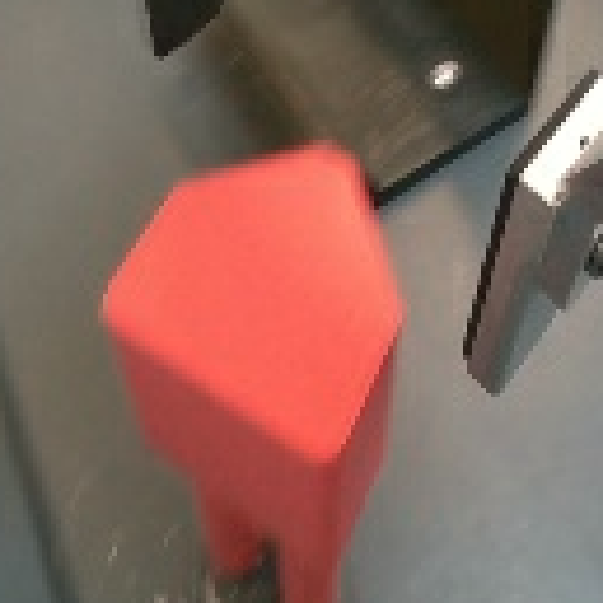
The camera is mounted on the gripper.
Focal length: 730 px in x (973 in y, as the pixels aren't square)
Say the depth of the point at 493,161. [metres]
0.292 meters.
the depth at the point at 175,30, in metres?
0.158 meters.
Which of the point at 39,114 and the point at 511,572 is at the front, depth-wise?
The point at 511,572.
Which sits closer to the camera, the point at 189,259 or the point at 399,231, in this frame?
The point at 189,259.
